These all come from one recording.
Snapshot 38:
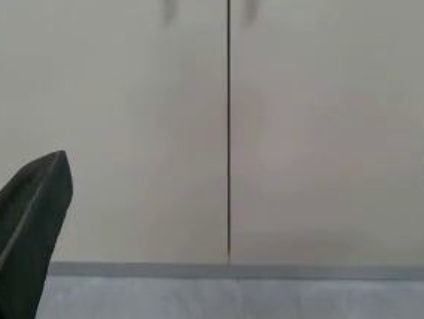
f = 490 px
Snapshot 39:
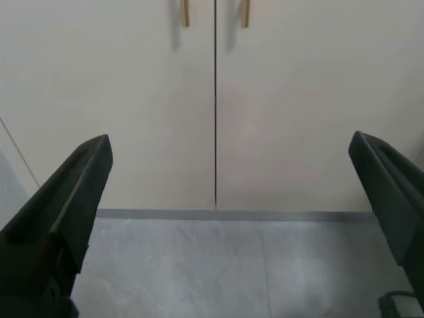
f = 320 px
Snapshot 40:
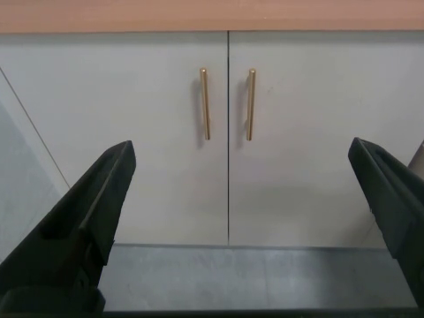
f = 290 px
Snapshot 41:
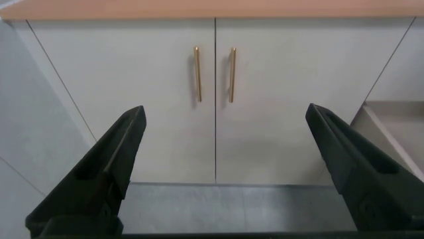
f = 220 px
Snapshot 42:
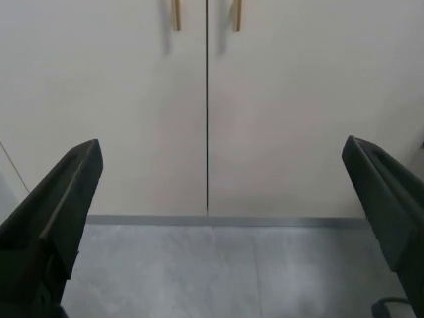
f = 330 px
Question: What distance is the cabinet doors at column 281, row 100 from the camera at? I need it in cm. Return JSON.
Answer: {"estimate_cm": 56.0}

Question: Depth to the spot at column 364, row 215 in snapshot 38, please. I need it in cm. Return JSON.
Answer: {"estimate_cm": 69.3}

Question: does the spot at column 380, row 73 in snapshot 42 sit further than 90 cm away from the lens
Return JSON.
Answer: {"estimate": false}

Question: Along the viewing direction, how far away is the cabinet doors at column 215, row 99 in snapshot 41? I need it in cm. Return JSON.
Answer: {"estimate_cm": 60.0}

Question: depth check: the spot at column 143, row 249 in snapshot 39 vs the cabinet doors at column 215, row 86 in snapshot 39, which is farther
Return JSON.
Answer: {"estimate": "spot at column 143, row 249 in snapshot 39"}

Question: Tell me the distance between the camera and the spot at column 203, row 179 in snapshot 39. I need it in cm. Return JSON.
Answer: {"estimate_cm": 70.0}

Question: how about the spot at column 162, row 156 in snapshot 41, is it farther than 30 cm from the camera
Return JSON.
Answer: {"estimate": true}

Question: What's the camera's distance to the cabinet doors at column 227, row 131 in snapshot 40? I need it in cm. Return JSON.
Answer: {"estimate_cm": 59.8}

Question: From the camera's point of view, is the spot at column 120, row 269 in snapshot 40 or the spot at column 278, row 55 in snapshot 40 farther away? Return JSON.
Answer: {"estimate": "spot at column 120, row 269 in snapshot 40"}

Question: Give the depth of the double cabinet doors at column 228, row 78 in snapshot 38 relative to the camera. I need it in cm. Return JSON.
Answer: {"estimate_cm": 55.6}

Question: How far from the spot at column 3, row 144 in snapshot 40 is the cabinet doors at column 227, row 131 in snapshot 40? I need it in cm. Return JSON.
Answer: {"estimate_cm": 45.1}

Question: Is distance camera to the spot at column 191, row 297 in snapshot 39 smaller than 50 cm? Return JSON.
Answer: {"estimate": false}

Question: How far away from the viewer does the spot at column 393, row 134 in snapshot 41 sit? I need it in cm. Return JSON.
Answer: {"estimate_cm": 69.5}

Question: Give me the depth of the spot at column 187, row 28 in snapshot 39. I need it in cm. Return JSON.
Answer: {"estimate_cm": 47.5}

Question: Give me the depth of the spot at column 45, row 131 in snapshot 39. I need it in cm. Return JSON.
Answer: {"estimate_cm": 60.8}

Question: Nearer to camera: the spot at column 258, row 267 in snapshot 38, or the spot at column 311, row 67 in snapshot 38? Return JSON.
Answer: {"estimate": "spot at column 311, row 67 in snapshot 38"}

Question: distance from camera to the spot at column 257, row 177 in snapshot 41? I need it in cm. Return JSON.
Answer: {"estimate_cm": 86.9}

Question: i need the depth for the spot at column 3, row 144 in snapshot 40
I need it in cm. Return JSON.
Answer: {"estimate_cm": 58.4}

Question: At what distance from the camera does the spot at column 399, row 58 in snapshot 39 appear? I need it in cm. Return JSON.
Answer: {"estimate_cm": 50.5}

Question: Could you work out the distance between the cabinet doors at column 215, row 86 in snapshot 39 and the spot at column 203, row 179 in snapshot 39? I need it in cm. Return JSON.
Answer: {"estimate_cm": 23.0}

